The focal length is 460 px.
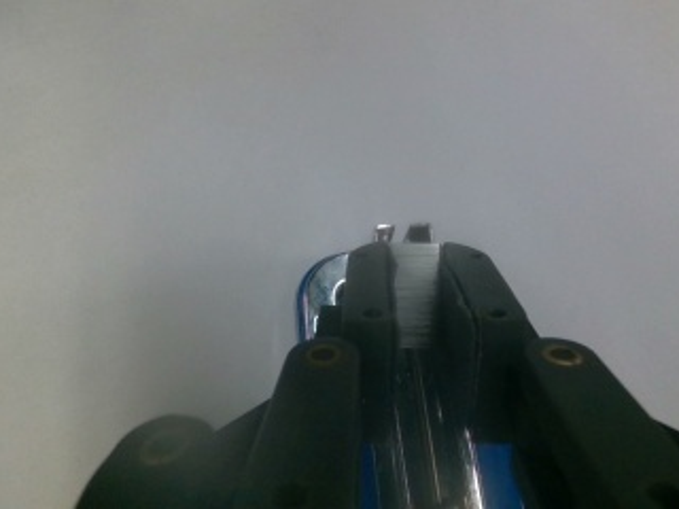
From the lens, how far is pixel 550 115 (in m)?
0.18

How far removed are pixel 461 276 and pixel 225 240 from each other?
0.310 feet

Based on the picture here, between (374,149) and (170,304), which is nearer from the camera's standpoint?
(170,304)

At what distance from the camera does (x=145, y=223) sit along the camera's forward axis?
16.0 cm

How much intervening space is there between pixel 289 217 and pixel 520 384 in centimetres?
10.9

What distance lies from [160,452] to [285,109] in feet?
0.48

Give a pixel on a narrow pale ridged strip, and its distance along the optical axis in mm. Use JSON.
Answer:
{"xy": [416, 287], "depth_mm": 98}

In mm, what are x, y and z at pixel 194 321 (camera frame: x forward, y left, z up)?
(147, 45, -21)

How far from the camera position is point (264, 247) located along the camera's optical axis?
0.516ft

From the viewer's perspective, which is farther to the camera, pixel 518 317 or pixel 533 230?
pixel 533 230

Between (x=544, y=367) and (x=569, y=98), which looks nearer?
(x=544, y=367)

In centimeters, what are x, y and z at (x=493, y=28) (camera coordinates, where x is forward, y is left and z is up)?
(19.7, -6.8, 9.9)

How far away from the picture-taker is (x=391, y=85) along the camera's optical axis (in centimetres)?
18.4

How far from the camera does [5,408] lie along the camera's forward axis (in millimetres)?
138

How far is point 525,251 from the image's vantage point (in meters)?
0.16

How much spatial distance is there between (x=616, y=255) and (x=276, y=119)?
0.439ft

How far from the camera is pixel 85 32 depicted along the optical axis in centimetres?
19.4

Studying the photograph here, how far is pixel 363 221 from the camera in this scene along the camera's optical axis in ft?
0.53
